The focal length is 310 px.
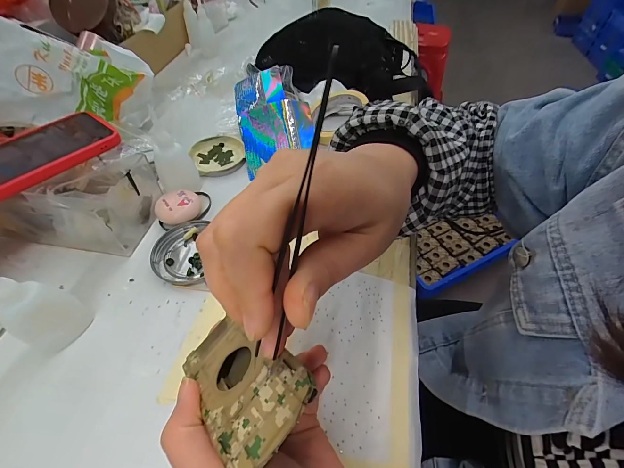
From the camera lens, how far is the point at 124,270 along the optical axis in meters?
0.322

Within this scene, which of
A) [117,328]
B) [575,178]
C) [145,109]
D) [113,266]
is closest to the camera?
[575,178]

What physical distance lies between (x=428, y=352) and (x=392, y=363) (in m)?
0.206

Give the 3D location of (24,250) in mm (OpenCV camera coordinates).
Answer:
(-309, 17, 340)

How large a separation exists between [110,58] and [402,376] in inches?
22.11

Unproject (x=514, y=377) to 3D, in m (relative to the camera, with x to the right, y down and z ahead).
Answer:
(0.162, 0.114, 0.244)

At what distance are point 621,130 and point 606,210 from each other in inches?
2.17

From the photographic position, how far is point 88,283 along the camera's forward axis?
31.1cm

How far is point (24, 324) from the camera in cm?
24.1

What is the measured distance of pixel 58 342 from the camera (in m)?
0.263

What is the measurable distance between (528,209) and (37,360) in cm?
43.8

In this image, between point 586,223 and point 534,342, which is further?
point 534,342

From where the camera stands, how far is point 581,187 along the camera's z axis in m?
0.222

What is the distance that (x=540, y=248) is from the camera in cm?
22.6

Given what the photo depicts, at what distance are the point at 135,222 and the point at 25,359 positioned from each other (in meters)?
0.149

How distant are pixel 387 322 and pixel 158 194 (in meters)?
0.293

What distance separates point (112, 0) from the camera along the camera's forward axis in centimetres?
49.1

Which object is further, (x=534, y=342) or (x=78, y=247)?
(x=78, y=247)

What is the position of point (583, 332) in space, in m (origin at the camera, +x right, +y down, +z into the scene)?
(0.173, 0.063, 0.194)

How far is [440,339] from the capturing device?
445 millimetres

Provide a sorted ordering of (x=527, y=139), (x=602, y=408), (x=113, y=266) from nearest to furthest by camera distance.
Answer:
(x=602, y=408) < (x=527, y=139) < (x=113, y=266)

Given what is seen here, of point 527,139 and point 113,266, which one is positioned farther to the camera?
point 113,266

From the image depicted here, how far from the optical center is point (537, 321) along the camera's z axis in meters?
0.222
